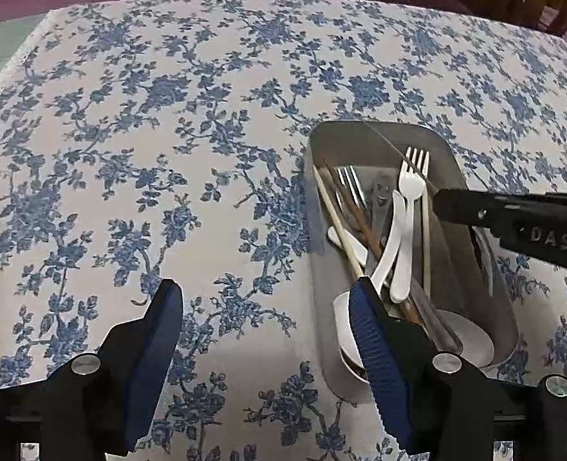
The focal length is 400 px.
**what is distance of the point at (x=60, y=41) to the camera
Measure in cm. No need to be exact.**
46cm

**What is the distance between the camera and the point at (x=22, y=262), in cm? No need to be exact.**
27cm

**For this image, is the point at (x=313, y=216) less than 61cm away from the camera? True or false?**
True

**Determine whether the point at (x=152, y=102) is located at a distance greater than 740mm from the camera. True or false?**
False

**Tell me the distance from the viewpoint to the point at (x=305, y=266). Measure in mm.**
295mm

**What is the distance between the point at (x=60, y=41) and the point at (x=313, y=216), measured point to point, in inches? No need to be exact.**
18in

